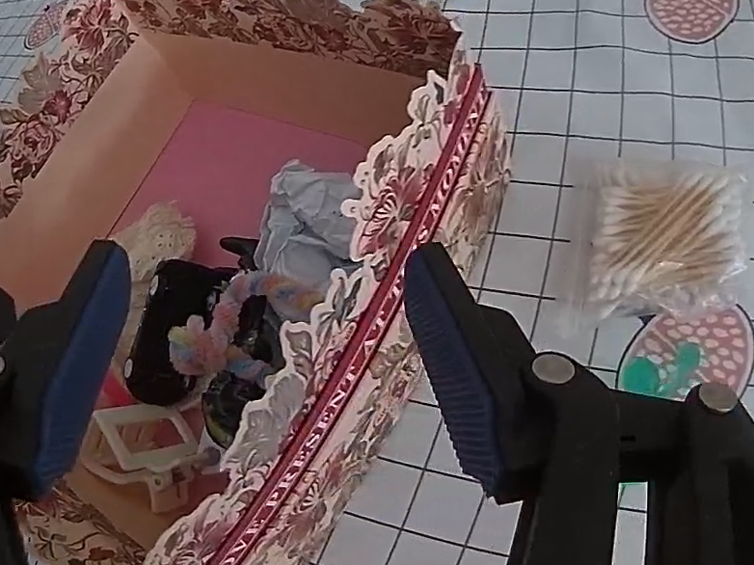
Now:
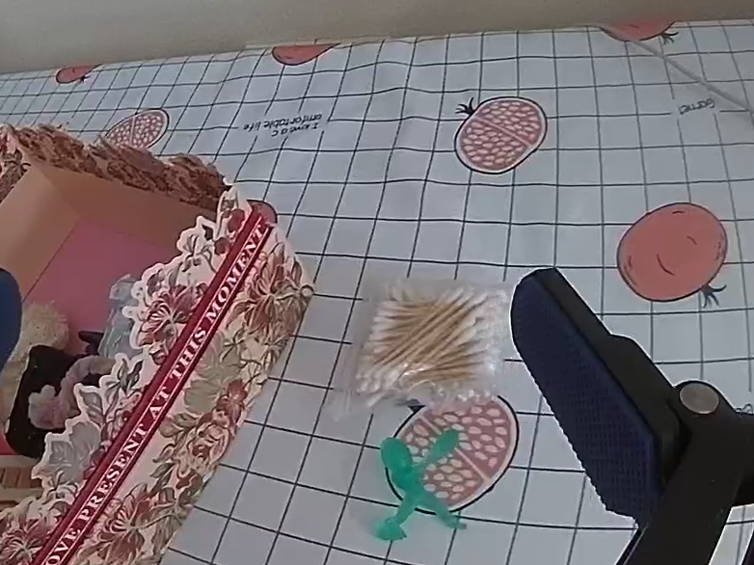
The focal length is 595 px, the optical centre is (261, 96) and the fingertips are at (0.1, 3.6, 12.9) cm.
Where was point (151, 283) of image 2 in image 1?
[379, 165]
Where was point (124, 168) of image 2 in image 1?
[282, 23]
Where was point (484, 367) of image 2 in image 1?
[734, 266]
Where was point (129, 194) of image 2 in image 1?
[276, 60]
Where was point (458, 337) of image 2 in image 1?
[705, 230]
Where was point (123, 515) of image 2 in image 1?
[315, 488]
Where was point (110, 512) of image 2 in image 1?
[302, 489]
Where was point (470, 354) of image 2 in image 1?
[719, 249]
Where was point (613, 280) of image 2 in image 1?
out of view
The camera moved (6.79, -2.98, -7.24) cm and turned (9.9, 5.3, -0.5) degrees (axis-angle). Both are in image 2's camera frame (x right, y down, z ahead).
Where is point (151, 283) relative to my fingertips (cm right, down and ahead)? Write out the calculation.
In image 1: (379, 165)
Lens distortion: small
With the camera's turn undone = (379, 165) rotated by (-9.9, -5.3, 0.5) degrees = (325, 272)
Shift in x = 325 - 151 = 174 px
Pixels from centre = 325 - 261 = 64 px
Depth = (focal length * move right - pixels from centre * move ahead) / shift = (595 * 6.79 - 64 * (-7.24)) / 174 = (4040.05 - (-463.36)) / 174 = 4503.41 / 174 = 25.9 cm
Right of the camera: about -5.0 cm
Down from the camera: about 8.6 cm
From the fingertips = (right, down, depth) - fingertips = (-5.0, 8.6, 25.9) - (0.1, 3.6, 12.9) = (-5.1, 5.0, 13.0) cm
Between the fingers? no
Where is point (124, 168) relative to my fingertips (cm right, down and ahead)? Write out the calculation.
In image 1: (282, 23)
Lens distortion: small
With the camera's turn undone = (282, 23) rotated by (-9.9, -5.3, 0.5) degrees = (227, 126)
Shift in x = 227 - 124 = 103 px
Pixels from centre = 227 - 261 = -34 px
Depth = (focal length * move right - pixels from centre * move ahead) / shift = (595 * 6.79 - (-34) * (-7.24)) / 103 = (4040.05 - 246.16) / 103 = 3793.89 / 103 = 36.8 cm
Right of the camera: about -8.7 cm
Down from the camera: about 4.6 cm
From the fingertips = (right, down, depth) - fingertips = (-8.7, 4.6, 36.8) - (0.1, 3.6, 12.9) = (-8.8, 1.0, 23.9) cm
Between the fingers? no
